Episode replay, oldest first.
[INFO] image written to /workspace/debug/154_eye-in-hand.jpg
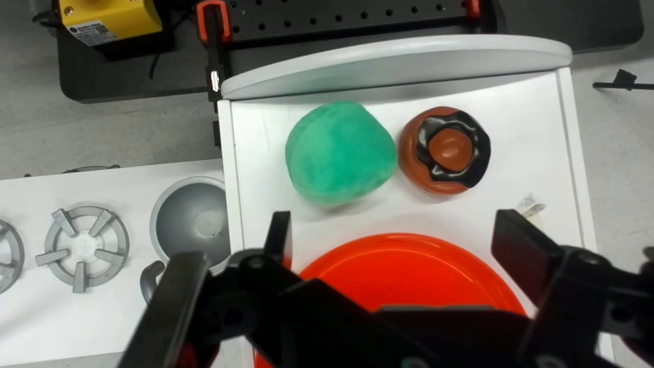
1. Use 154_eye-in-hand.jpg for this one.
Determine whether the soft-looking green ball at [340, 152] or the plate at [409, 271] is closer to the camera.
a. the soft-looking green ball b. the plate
a. the soft-looking green ball
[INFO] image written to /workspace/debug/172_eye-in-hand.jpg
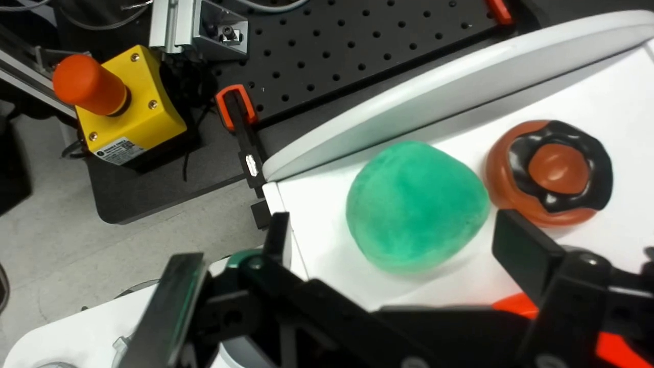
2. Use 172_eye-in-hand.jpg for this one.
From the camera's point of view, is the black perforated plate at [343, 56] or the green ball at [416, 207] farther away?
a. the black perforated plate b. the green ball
a. the black perforated plate
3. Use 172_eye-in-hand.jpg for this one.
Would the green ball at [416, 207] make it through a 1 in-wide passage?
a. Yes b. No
b. No
